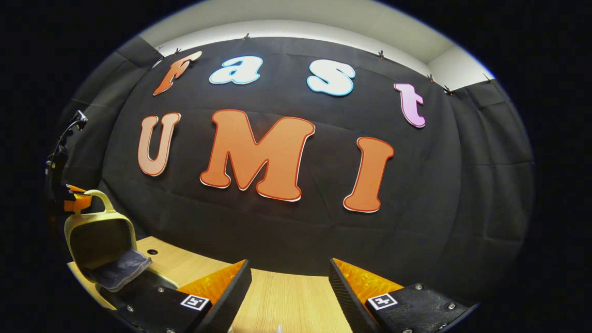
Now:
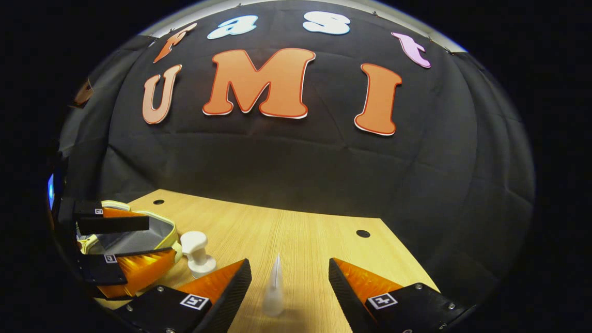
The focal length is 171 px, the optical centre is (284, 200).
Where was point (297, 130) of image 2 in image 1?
[290, 210]
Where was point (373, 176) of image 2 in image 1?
[356, 248]
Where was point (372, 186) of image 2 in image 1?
[354, 256]
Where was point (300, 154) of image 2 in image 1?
[290, 230]
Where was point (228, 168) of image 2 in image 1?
[221, 235]
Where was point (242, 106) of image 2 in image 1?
[239, 182]
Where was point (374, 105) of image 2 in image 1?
[364, 185]
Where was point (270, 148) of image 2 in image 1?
[262, 223]
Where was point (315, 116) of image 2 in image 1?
[307, 198]
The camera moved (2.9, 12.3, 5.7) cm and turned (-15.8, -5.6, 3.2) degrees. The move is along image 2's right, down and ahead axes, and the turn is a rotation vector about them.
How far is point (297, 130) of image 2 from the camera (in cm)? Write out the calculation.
In image 1: (290, 210)
Lens distortion: too large to triangulate
Estimated depth ~ 48.8 cm
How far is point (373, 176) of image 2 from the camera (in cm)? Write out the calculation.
In image 1: (356, 248)
Lens distortion: too large to triangulate
Estimated depth ~ 55.1 cm
